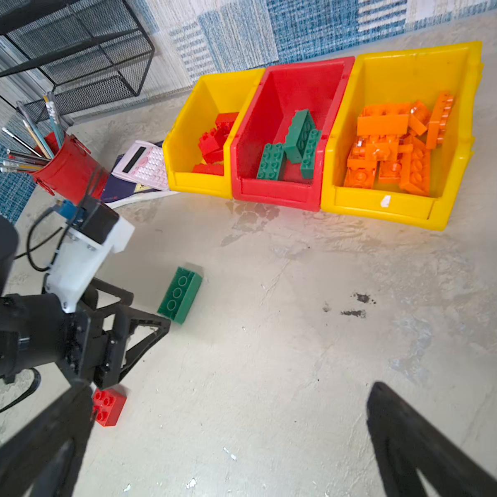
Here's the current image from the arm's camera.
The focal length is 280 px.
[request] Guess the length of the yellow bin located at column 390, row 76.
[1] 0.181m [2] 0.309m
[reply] 1
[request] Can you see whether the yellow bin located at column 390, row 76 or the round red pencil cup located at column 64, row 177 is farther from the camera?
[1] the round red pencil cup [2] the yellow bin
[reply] 1
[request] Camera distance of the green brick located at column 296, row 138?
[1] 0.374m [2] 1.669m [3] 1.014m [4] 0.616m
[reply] 1
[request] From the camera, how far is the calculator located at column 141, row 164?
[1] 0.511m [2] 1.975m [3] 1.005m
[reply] 1
